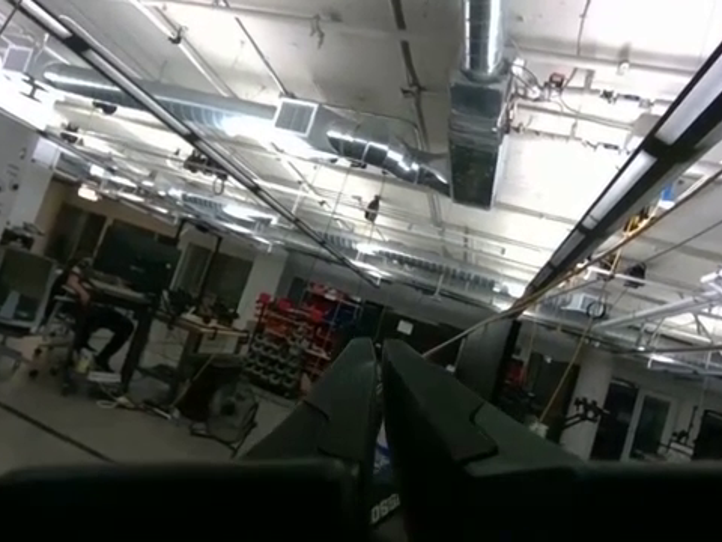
For point (142, 389) versus point (479, 475), closer to the camera is point (479, 475).
The z-distance from the camera to point (537, 44) is 8.0 feet.
Along the camera's viewing axis, point (203, 393) is 12.7 feet out.
From point (479, 475) to point (20, 181) it is 18.5 feet.
The z-distance from the camera to point (44, 164) is 15.6 feet.
The picture puts point (20, 181) at a depth of 14.8 feet.
In the real scene, point (537, 44) and point (142, 389) are separated by 12.4 feet, point to point.
Measured from the camera, point (442, 276) is 16.3 feet away.
